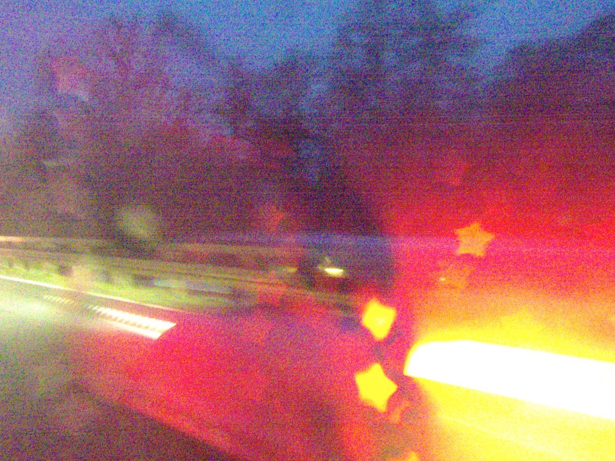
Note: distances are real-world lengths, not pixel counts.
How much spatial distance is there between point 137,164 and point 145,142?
222 inches

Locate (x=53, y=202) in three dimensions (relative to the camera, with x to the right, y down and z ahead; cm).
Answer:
(-3367, -358, 6591)

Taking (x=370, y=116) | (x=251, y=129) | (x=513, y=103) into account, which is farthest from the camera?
(x=251, y=129)

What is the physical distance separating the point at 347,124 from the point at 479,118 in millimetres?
24409

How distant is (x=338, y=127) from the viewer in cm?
4850

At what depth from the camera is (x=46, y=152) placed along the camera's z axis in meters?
57.8

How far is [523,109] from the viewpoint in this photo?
21272mm

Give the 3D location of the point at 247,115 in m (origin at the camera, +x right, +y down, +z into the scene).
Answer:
(-6.63, -12.39, 55.16)

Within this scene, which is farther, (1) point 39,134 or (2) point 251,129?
(1) point 39,134

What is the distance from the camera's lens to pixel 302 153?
184ft

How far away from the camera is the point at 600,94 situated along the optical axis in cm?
2180

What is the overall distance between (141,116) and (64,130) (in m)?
10.8

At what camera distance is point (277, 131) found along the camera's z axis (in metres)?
51.9

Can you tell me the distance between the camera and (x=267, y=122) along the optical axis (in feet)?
165

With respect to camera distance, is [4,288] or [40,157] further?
[40,157]

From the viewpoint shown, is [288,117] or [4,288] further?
[288,117]

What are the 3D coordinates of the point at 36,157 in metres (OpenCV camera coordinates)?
(-31.00, -8.16, 56.72)

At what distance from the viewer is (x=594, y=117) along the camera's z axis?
19986 millimetres

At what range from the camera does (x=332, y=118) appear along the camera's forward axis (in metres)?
48.8

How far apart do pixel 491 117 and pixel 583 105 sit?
4030mm

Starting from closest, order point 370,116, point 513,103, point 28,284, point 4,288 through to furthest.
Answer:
point 4,288 → point 28,284 → point 513,103 → point 370,116

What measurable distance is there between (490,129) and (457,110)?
10.9 ft

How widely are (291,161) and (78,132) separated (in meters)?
33.7
